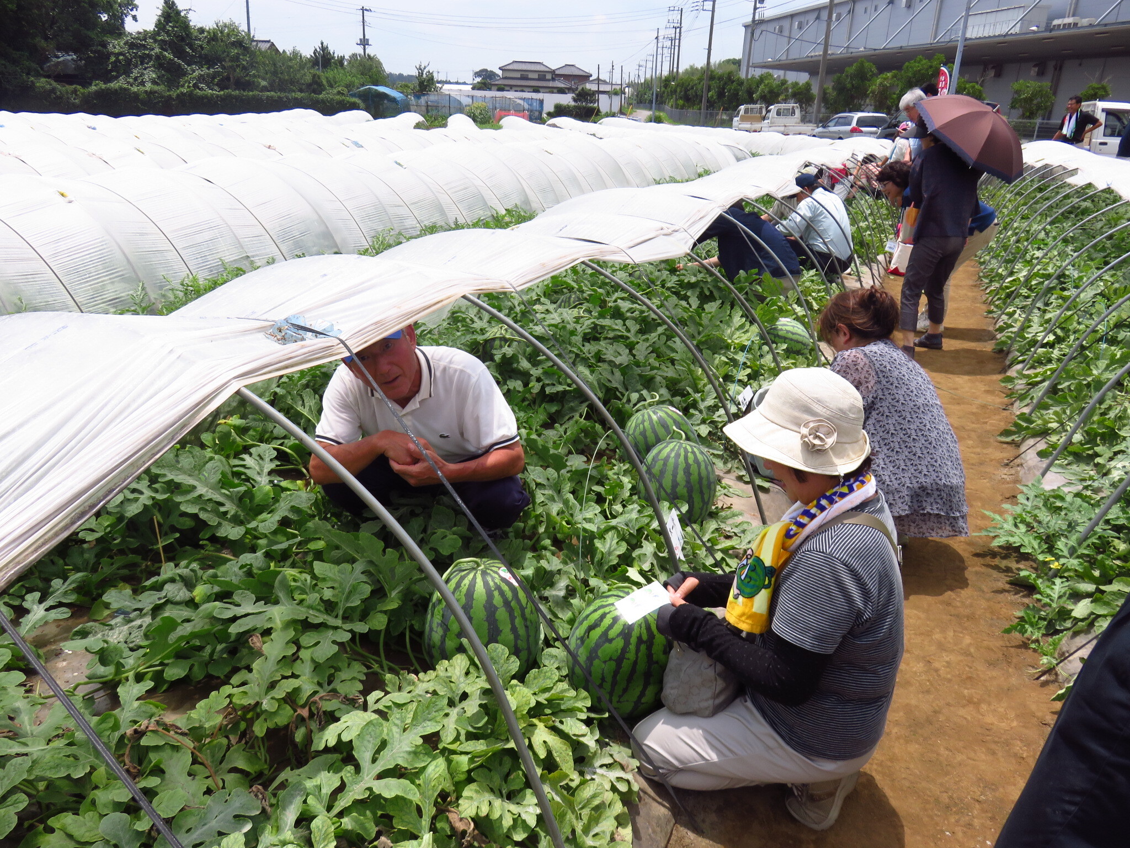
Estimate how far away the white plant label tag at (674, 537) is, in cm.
377.1
